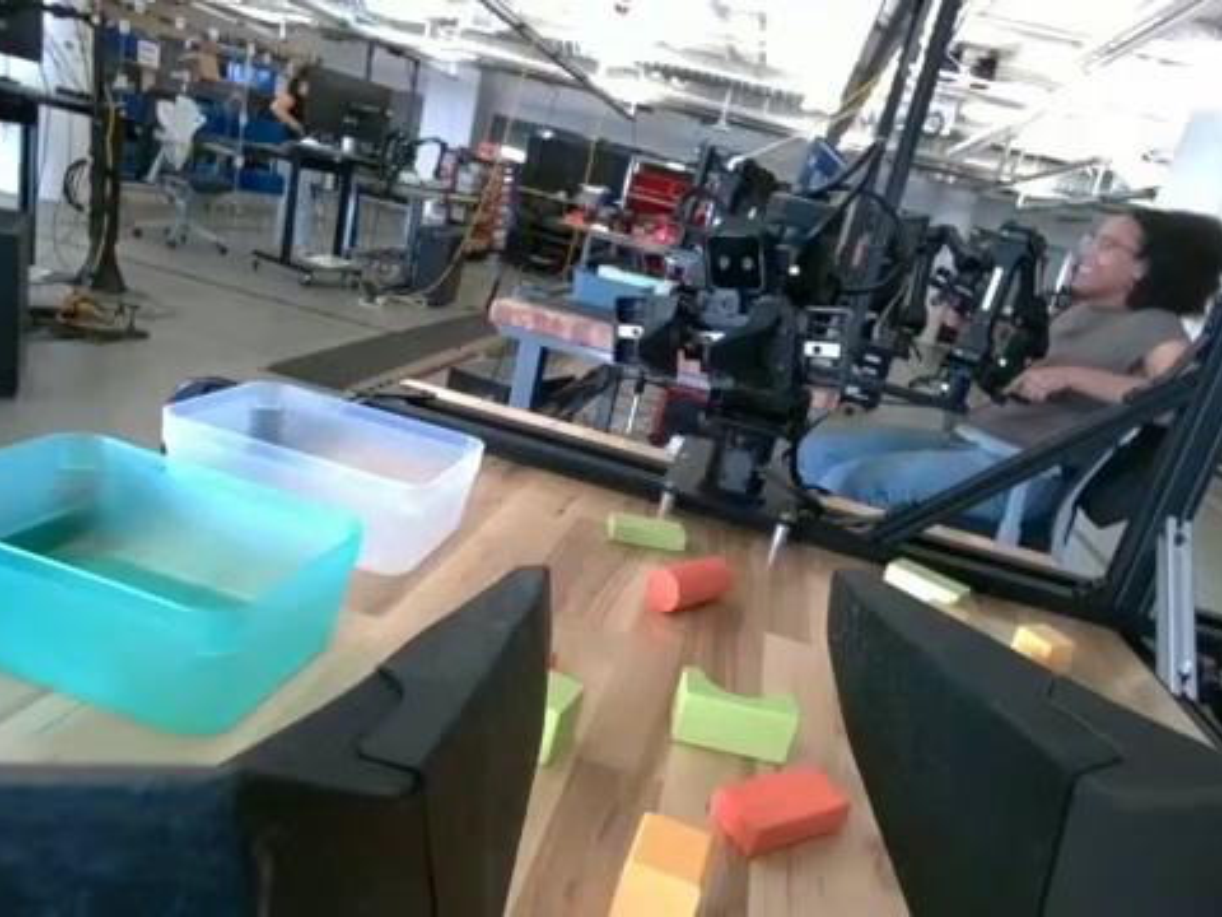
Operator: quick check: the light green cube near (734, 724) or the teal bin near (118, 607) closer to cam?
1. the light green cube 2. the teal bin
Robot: 2.
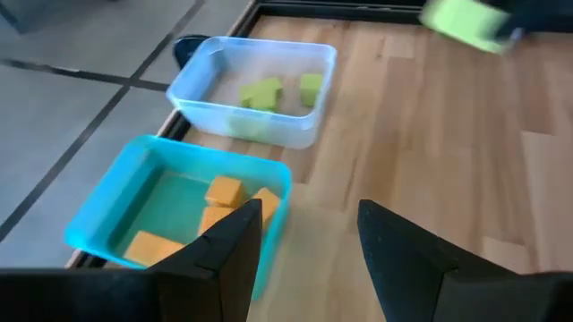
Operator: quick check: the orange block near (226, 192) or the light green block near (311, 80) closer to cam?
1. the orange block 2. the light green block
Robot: 1.
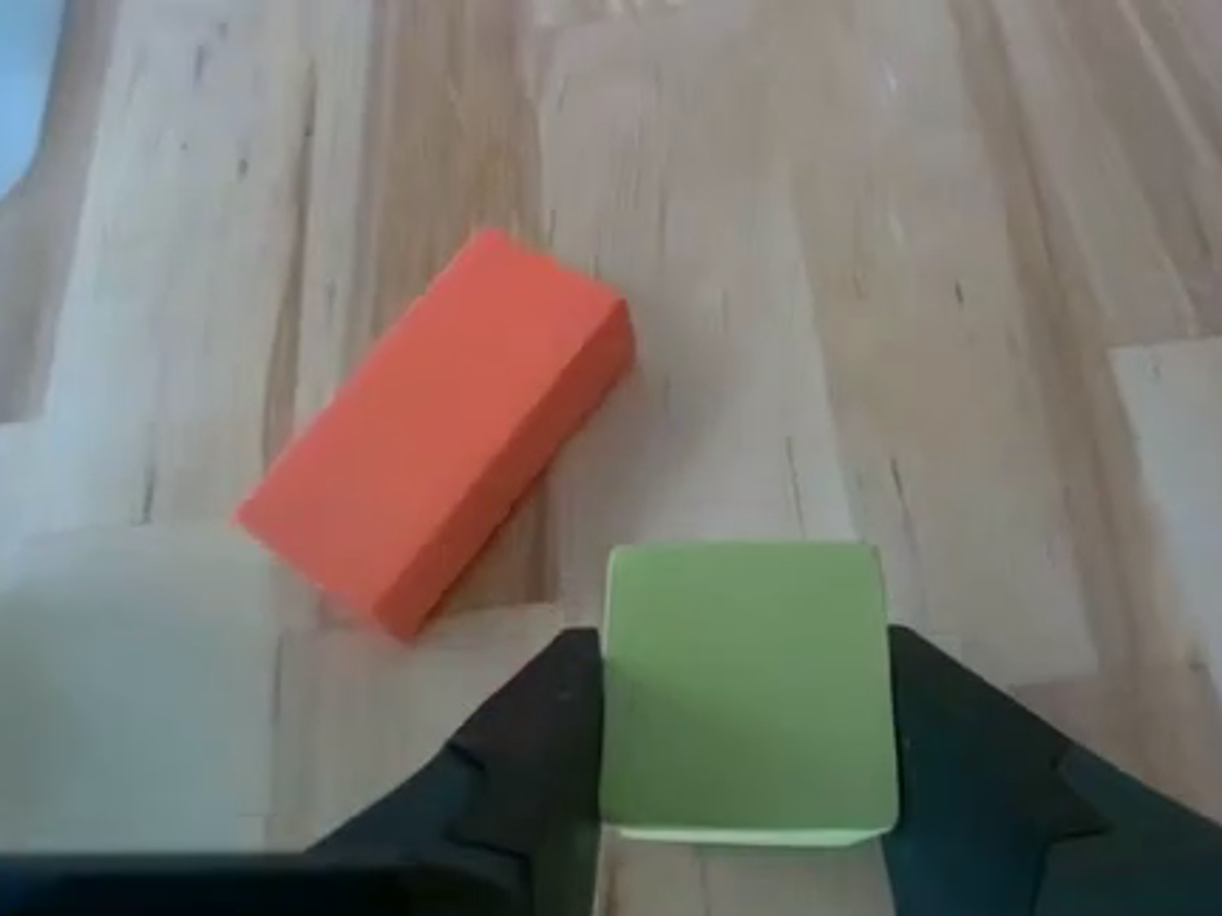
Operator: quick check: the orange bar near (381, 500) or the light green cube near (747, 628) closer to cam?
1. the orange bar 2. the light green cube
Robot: 2.
